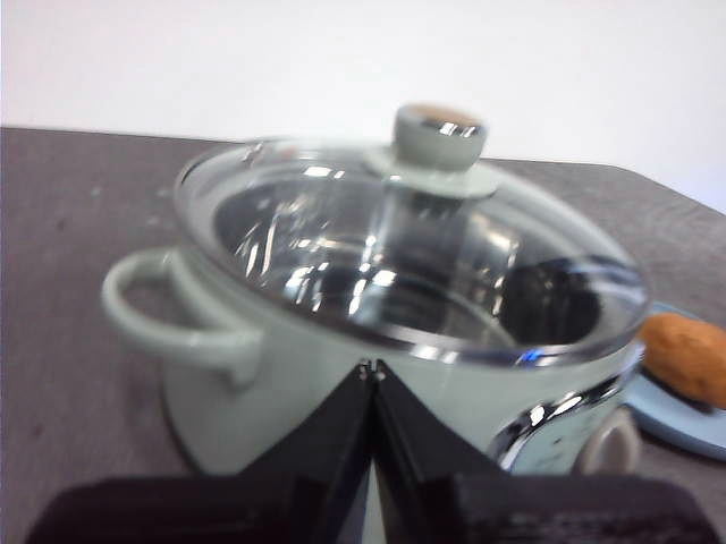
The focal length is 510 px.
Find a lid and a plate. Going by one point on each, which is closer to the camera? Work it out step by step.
Lid: at (517, 260), depth ≈ 32.8 cm
Plate: at (694, 427), depth ≈ 37.4 cm
Depths: 32.8 < 37.4
Closer: lid
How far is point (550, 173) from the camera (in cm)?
95.1
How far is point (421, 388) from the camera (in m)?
0.187
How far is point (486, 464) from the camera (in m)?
0.083
